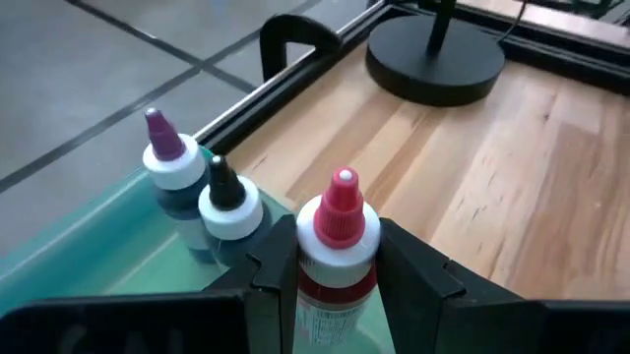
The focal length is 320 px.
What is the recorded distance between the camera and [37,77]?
5.719 feet

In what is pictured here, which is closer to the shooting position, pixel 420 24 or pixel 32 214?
pixel 420 24

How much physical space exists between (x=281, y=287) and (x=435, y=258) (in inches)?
1.45

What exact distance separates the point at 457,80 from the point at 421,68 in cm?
3.8

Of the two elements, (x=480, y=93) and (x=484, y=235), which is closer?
(x=484, y=235)

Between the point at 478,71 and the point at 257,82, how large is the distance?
1.560 metres

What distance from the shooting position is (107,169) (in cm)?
133.9

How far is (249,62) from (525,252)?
1876 mm

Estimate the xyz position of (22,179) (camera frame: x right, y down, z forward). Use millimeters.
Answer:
(-1220, -1, 1302)

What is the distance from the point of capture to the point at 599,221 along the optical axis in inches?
9.81

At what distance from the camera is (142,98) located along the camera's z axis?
5.383 feet

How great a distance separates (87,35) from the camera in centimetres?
203.4

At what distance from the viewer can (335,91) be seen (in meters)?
0.348

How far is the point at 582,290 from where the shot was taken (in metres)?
0.215

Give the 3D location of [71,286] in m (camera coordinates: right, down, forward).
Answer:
(-0.162, 0.070, 0.207)

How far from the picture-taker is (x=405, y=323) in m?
0.075

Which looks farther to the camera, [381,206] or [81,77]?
[81,77]

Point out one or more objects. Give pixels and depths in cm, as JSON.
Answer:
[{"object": "red-capped food coloring bottle", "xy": [336, 241], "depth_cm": 9.1}]
